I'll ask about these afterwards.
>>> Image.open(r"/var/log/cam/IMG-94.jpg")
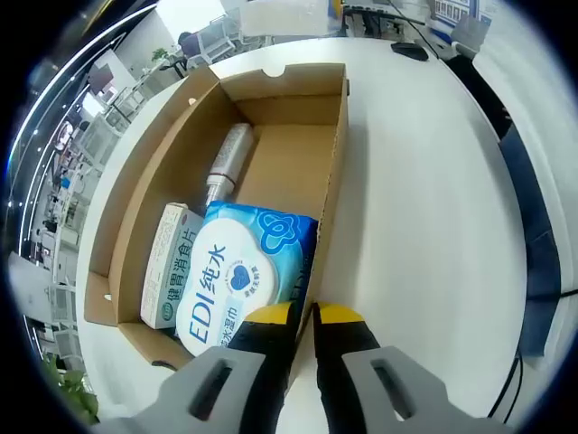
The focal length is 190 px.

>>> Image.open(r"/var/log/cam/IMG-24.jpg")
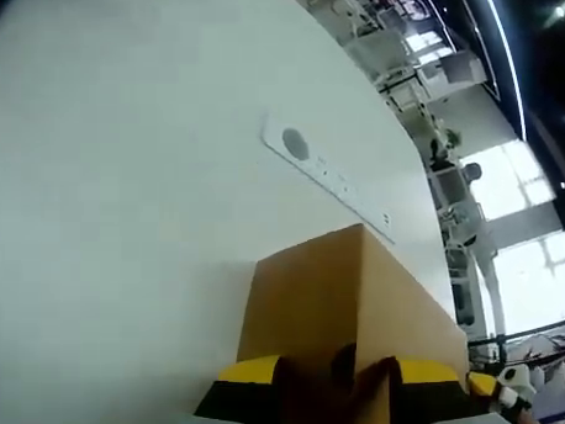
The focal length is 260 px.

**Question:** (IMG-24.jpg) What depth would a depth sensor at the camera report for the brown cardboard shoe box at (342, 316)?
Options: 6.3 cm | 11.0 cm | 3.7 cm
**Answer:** 11.0 cm

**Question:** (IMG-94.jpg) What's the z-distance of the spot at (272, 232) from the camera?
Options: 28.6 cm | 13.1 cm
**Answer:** 13.1 cm

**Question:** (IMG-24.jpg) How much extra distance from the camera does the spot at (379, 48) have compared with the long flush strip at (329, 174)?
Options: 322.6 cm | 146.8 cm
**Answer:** 146.8 cm

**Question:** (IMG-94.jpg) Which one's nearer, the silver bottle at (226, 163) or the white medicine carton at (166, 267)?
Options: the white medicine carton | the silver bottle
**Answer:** the white medicine carton

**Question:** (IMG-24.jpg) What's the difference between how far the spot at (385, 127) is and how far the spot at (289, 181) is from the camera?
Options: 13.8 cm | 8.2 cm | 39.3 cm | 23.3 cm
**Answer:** 39.3 cm

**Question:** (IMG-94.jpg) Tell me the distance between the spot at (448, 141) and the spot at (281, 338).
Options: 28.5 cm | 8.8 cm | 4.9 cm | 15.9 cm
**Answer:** 28.5 cm

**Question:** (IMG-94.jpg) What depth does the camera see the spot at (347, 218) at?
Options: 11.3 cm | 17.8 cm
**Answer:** 17.8 cm

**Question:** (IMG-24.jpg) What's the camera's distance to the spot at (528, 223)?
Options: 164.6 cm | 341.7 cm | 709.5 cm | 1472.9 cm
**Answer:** 341.7 cm

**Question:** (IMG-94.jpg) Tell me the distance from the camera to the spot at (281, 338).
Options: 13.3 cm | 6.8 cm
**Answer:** 6.8 cm

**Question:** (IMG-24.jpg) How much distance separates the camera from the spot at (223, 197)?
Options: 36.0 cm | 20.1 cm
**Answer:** 20.1 cm

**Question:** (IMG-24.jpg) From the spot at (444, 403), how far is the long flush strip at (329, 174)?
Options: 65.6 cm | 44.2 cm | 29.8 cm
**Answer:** 29.8 cm

